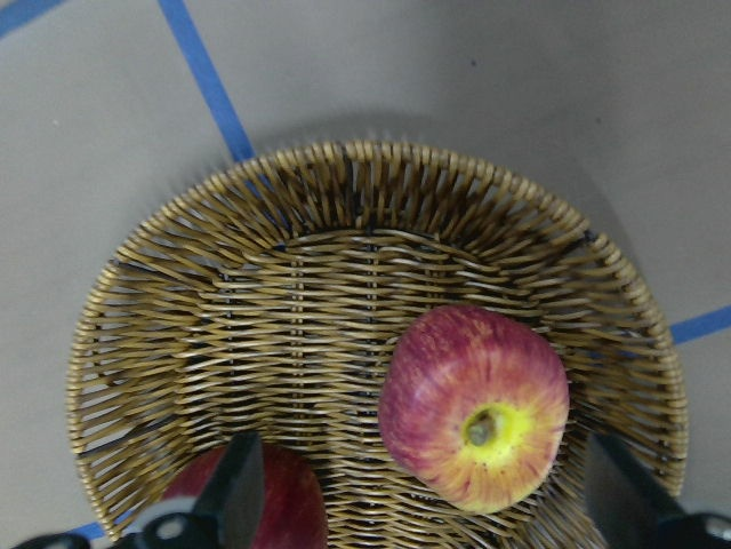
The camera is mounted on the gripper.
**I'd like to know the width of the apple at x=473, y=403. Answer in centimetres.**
6.2cm.

